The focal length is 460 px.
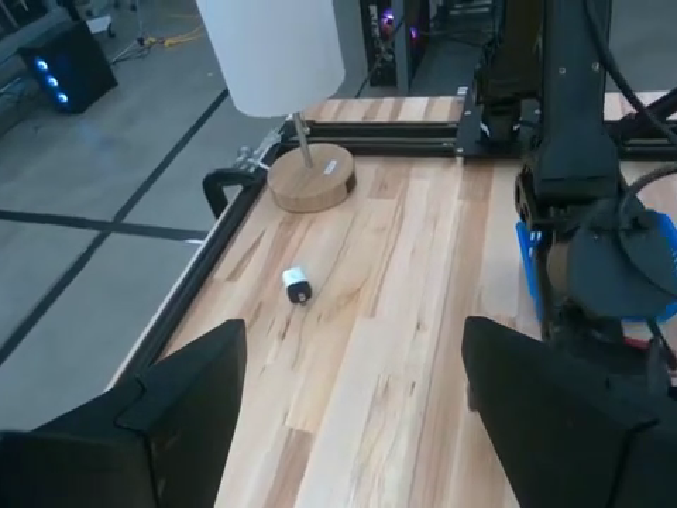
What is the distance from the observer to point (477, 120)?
750mm

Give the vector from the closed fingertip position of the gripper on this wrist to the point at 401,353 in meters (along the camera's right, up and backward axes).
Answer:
(0.064, -0.090, -0.399)

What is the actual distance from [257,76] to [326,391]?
37.9cm

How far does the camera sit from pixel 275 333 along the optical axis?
55.6 centimetres

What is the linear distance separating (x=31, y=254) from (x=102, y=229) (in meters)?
0.39

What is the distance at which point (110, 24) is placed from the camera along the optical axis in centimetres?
472.4

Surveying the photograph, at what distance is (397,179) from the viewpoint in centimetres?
72.5

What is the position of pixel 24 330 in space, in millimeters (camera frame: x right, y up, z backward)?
(-1360, -333, -1903)

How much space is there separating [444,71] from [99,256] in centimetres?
198.0

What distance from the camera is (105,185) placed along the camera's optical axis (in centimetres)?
264.5

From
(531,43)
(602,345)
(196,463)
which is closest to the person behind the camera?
(196,463)

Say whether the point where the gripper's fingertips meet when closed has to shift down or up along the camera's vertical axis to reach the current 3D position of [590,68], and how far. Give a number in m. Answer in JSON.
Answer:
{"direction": "up", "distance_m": 0.159}

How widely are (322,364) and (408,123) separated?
1.559 feet

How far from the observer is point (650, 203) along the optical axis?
597 mm

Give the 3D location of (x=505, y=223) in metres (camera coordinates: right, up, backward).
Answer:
(0.222, 0.040, -0.619)

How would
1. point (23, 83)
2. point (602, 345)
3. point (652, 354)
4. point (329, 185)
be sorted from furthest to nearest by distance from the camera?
1. point (23, 83)
2. point (329, 185)
3. point (602, 345)
4. point (652, 354)

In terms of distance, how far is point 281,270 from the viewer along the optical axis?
632 mm

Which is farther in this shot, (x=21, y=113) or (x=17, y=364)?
(x=21, y=113)

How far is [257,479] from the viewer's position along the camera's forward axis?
17.22 inches

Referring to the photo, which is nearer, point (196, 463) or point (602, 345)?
point (196, 463)

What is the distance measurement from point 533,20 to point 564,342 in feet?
1.21

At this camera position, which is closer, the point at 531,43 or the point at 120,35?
the point at 531,43

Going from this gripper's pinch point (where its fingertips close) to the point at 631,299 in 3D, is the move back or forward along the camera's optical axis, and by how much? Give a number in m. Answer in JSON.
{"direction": "forward", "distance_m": 0.182}

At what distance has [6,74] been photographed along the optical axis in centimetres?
349.1

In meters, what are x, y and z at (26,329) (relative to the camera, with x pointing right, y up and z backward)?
(-1.357, -0.328, -1.908)

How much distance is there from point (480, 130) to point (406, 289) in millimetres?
320

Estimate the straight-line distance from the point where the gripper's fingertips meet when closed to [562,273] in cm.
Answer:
25.2
